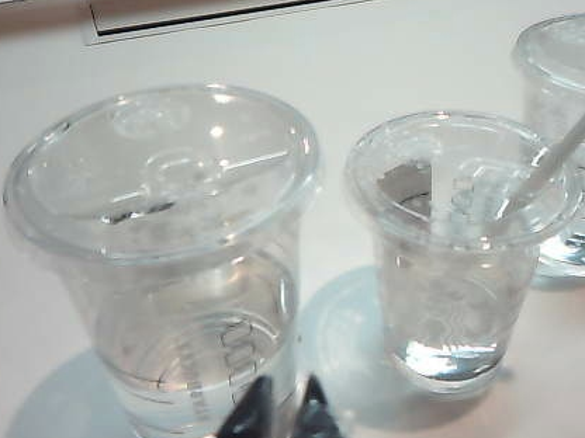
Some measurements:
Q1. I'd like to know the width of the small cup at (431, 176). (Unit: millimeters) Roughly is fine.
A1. 79 millimetres.

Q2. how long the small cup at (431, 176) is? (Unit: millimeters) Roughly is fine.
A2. 115 millimetres.

